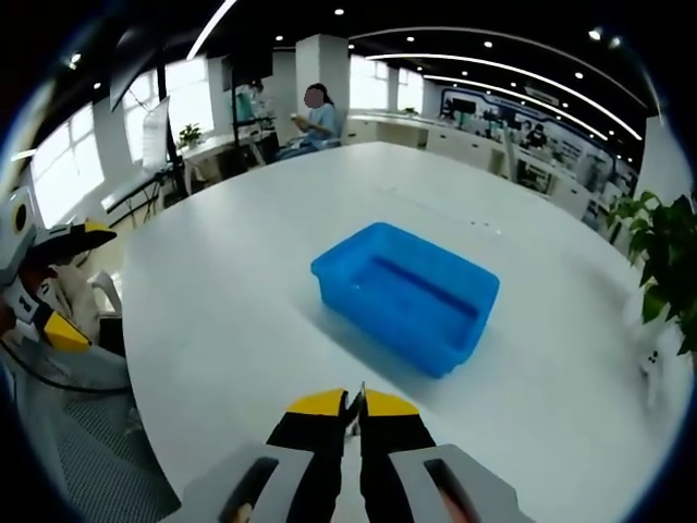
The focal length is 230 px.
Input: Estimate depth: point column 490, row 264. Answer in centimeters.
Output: 31.4
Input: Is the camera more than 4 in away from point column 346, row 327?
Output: yep
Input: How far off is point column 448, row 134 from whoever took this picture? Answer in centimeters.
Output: 204.6
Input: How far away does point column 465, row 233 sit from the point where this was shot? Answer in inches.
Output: 14.8
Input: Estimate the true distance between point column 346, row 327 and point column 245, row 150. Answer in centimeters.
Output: 243.1
